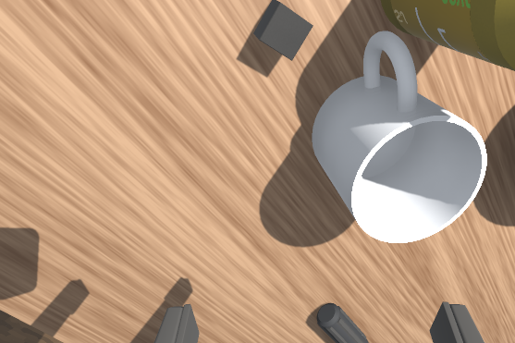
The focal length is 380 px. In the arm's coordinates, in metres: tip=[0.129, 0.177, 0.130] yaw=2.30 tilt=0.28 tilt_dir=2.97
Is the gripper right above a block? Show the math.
Block: at (282, 30)
Where the gripper would land: (247, 121)
Gap right in the image ≈ 0.020 m
Gap up in the image ≈ 0.061 m
Image right, in the arm's axes = (cos(yaw), sin(yaw)) = (cos(2.30), sin(2.30)) = (-0.666, 0.746)
Image up, in the arm's axes = (-sin(yaw), cos(yaw)) = (-0.746, -0.666)
Move = gap right × image right + gap up × image up = 0.020 × (-0.666, 0.746) + 0.061 × (-0.746, -0.666) = (-0.059, -0.026) m
Target = tip + move = (0.129, 0.177) + (-0.059, -0.026) = (0.070, 0.151) m
Distance to move = √((-0.059)² + (-0.026)²) = 0.064 m
Lined up (within 0.02 m)? 0.064 ≥ 0.02, so no
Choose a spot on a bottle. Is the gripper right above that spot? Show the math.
Bottle: at (496, 9)
Where the gripper would land: (247, 121)
Gap right in the image ≈ 0.085 m
Gap up in the image ≈ 0.079 m
Image right, in the arm's axes = (cos(yaw), sin(yaw)) = (cos(2.30), sin(2.30)) = (-0.666, 0.746)
Image up, in the arm's axes = (-sin(yaw), cos(yaw)) = (-0.746, -0.666)
Move = gap right × image right + gap up × image up = 0.085 × (-0.666, 0.746) + 0.079 × (-0.746, -0.666) = (-0.116, 0.011) m
Target = tip + move = (0.129, 0.177) + (-0.116, 0.011) = (0.013, 0.188) m
Distance to move = √((-0.116)² + 0.011²) = 0.117 m
Lined up (within 0.02 m)? 0.117 ≥ 0.02, so no
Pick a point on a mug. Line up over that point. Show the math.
Mug: at (409, 164)
Where the gripper would land: (247, 121)
Gap right in the image ≈ 0.118 m
Gap up in the image ≈ -0.037 m
Image right, in the arm's axes = (cos(yaw), sin(yaw)) = (cos(2.30), sin(2.30)) = (-0.666, 0.746)
Image up, in the arm's axes = (-sin(yaw), cos(yaw)) = (-0.746, -0.666)
Move = gap right × image right + gap up × image up = 0.118 × (-0.666, 0.746) + (-0.037) × (-0.746, -0.666) = (-0.051, 0.113) m
Target = tip + move = (0.129, 0.177) + (-0.051, 0.113) = (0.078, 0.290) m
Distance to move = √((-0.051)² + 0.113²) = 0.124 m
Already lined up (within 0.02 m)? 0.124 ≥ 0.02, so no
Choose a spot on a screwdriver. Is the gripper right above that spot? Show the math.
Screwdriver: at (347, 335)
Where the gripper would land: (247, 121)
Gap right in the image ≈ 0.080 m
Gap up in the image ≈ -0.214 m
Image right, in the arm's axes = (cos(yaw), sin(yaw)) = (cos(2.30), sin(2.30)) = (-0.666, 0.746)
Image up, in the arm's axes = (-sin(yaw), cos(yaw)) = (-0.746, -0.666)
Move = gap right × image right + gap up × image up = 0.080 × (-0.666, 0.746) + (-0.214) × (-0.746, -0.666) = (0.106, 0.202) m
Target = tip + move = (0.129, 0.177) + (0.106, 0.202) = (0.235, 0.379) m
Distance to move = √(0.106² + 0.202²) = 0.228 m
Lined up (within 0.02 m)? 0.228 ≥ 0.02, so no
